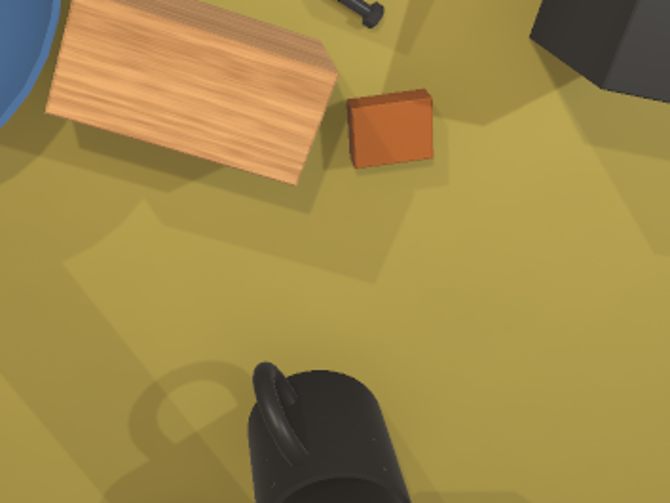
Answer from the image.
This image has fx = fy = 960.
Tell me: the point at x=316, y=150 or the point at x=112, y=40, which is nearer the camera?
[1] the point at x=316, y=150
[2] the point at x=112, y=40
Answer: [2]
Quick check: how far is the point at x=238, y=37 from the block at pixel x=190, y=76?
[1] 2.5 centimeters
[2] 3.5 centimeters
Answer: [1]
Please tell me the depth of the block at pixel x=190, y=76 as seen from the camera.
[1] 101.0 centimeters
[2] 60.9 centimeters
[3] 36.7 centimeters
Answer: [3]
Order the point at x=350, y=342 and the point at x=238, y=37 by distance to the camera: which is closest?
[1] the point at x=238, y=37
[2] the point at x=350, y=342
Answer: [1]
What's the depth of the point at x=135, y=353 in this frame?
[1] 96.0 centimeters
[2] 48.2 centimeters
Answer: [2]
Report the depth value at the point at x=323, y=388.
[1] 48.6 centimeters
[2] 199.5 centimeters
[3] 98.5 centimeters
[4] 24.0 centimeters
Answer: [1]
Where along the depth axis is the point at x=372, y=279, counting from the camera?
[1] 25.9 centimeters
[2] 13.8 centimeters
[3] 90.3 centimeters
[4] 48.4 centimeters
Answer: [4]
